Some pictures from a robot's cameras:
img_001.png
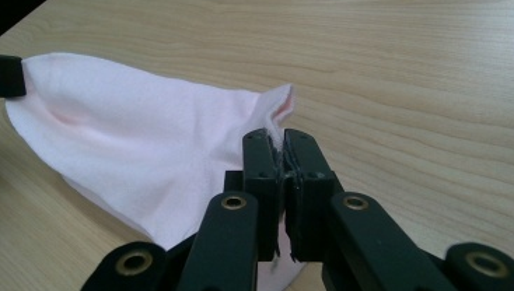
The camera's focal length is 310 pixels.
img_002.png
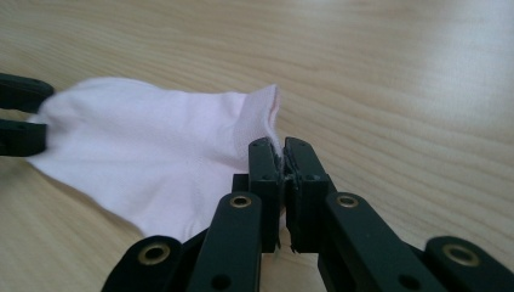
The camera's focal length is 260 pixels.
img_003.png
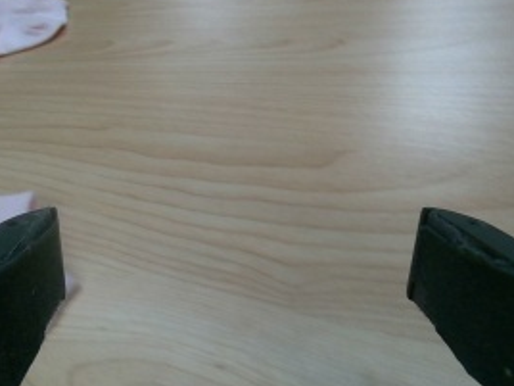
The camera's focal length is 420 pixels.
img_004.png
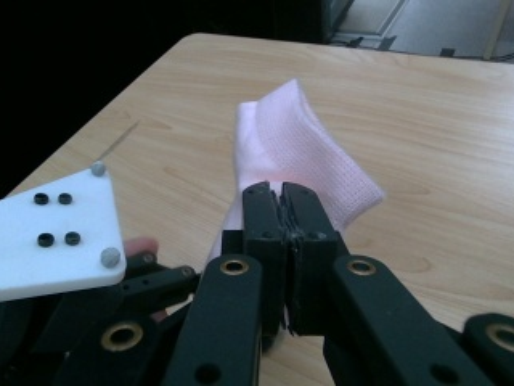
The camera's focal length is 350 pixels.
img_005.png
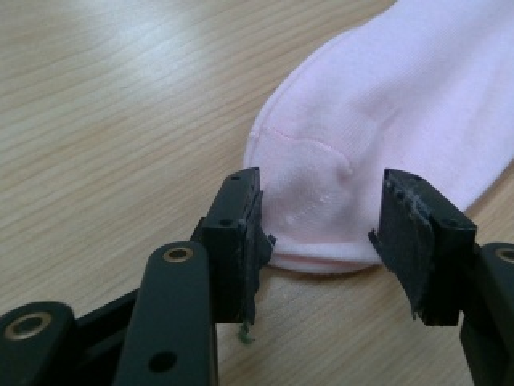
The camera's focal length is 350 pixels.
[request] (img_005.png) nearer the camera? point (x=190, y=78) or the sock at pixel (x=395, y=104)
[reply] The sock at pixel (x=395, y=104) is closer to the camera.
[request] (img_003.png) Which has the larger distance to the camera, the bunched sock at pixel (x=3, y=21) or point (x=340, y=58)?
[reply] The bunched sock at pixel (x=3, y=21) sits farther back.
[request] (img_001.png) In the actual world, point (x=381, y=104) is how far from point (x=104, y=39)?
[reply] Estimated: 29.4 cm.
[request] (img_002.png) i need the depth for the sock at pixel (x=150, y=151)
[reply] 15.1 cm from the camera.
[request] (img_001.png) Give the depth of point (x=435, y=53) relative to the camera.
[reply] The camera is 19.4 cm from point (x=435, y=53).
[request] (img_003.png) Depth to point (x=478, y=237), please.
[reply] Estimated at 8.0 cm.
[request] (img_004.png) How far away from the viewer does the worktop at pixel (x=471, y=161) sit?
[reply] Looks like 28.5 cm.
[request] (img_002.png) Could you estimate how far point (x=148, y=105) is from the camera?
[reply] The depth is 16.3 cm.
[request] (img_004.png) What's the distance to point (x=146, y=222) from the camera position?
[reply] 31.5 cm.
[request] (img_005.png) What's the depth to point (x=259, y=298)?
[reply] 10.2 cm.
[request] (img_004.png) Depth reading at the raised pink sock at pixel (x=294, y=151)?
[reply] 13.8 cm, roughly.
